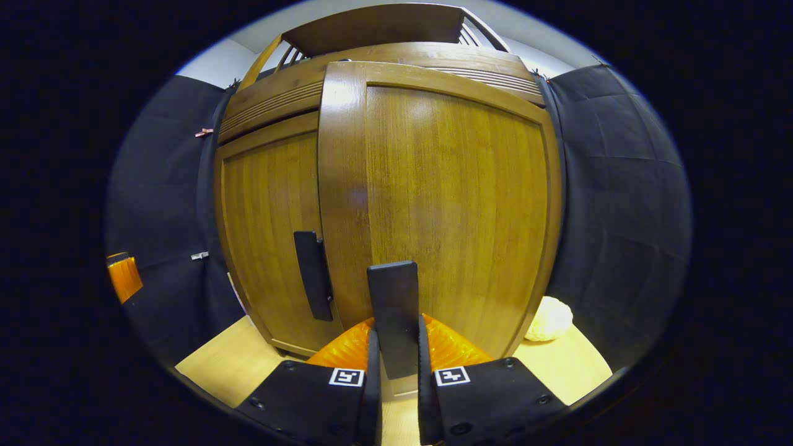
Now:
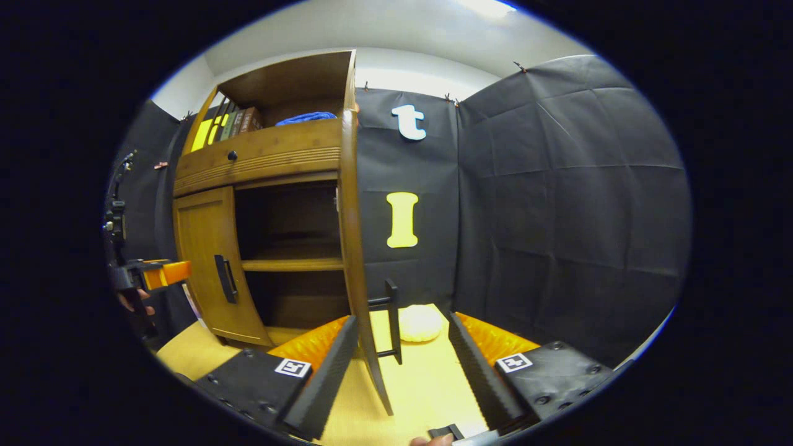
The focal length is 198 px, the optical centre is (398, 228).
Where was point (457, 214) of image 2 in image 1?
[565, 194]
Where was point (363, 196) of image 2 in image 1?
hidden
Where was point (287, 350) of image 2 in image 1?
on the gripper
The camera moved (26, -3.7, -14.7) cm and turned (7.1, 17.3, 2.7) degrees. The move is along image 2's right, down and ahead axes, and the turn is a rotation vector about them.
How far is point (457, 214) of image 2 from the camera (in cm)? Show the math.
Same point in image 1: (565, 194)
Lens distortion: too large to triangulate
Estimated depth ≈ 119.2 cm
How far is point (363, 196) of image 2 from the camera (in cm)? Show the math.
Same point in image 1: hidden, so can't triangulate
Estimated depth ≈ 101.5 cm
